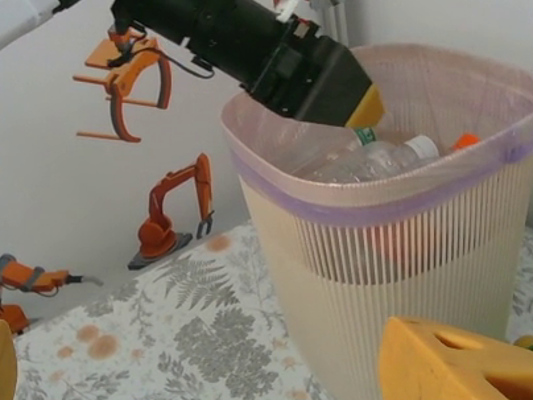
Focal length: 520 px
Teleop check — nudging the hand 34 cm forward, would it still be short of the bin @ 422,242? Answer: Nope.
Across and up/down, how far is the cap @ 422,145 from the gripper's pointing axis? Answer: Right: 19.6 cm, down: 11.9 cm.
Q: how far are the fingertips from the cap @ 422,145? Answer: 40.6 cm.
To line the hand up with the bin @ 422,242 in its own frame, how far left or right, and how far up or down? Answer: Right: 17.1 cm, down: 15.9 cm.
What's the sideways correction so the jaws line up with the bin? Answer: Right: 17.1 cm.
